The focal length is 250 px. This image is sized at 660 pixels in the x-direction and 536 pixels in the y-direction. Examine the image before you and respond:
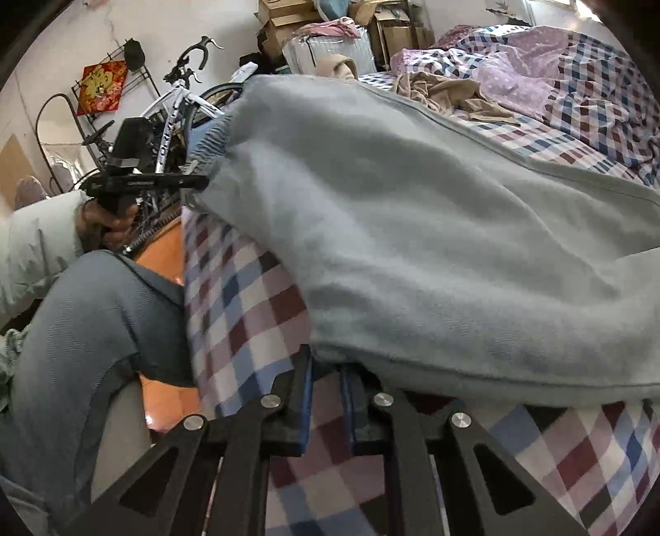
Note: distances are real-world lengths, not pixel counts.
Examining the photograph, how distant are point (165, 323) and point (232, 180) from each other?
0.213m

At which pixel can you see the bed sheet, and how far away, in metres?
[256,330], 0.173 metres

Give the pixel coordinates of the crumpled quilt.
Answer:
(578, 83)

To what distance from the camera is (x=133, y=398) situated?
10.63 inches

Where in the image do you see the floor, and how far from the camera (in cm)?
[164,247], 126.1 cm

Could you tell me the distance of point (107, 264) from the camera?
23.8cm

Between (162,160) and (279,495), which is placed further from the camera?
(162,160)

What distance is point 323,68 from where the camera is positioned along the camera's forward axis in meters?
0.259

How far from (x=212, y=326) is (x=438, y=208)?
209 mm

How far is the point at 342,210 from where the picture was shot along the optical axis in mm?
168

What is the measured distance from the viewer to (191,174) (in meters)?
0.302

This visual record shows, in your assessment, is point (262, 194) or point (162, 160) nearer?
point (262, 194)

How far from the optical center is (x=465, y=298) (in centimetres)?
10.4

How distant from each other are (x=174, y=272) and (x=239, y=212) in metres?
1.083

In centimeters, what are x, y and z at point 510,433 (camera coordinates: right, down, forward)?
(9.3, 7.4, 8.5)

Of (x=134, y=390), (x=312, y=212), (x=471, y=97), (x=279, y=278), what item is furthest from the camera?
(x=471, y=97)

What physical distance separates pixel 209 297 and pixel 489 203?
0.861 ft

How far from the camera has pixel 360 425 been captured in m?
0.072

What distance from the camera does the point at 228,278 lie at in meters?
0.224

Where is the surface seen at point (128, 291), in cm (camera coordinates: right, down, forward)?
(-25.3, 0.7, 25.5)
